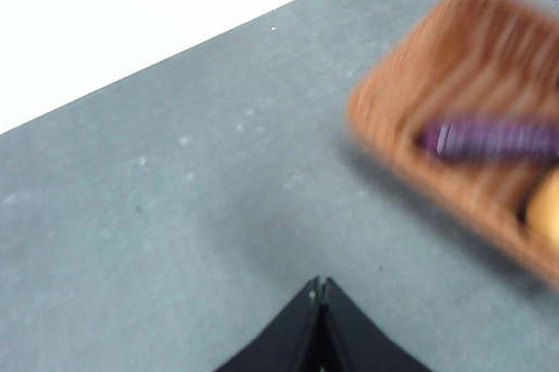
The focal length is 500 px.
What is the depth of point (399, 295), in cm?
52.2
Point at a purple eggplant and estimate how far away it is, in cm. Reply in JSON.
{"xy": [462, 138], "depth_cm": 49.4}
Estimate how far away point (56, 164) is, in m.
0.721
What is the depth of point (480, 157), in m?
0.507
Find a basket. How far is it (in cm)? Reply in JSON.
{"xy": [486, 54], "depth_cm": 56.7}
